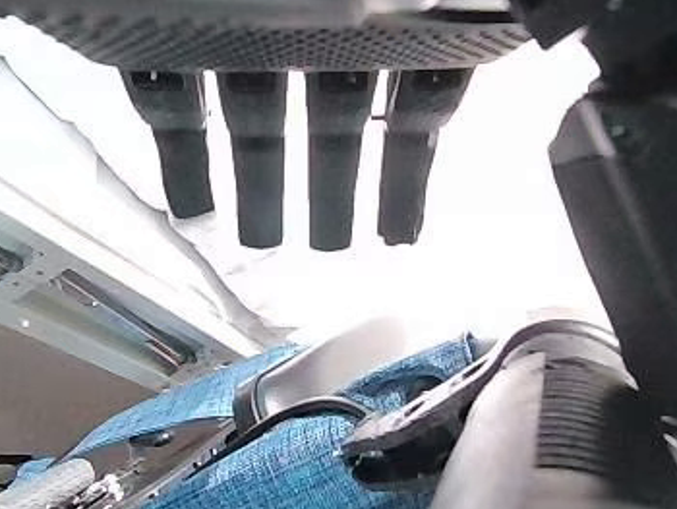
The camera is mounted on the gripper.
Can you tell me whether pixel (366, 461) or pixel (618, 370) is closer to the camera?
pixel (618, 370)
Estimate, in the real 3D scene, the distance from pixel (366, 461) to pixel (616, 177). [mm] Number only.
82
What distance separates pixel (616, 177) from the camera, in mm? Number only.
63
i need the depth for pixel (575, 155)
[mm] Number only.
66
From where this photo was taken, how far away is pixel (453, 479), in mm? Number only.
66
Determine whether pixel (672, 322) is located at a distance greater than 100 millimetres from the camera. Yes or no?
no
